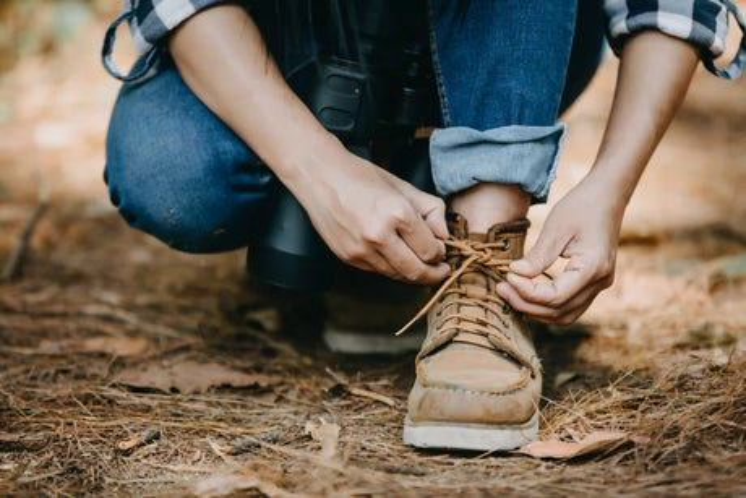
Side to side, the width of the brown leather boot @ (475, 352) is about 9.6 cm.
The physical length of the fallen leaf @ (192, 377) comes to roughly 15.6 cm.
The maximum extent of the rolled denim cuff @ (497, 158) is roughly 10.9 cm.
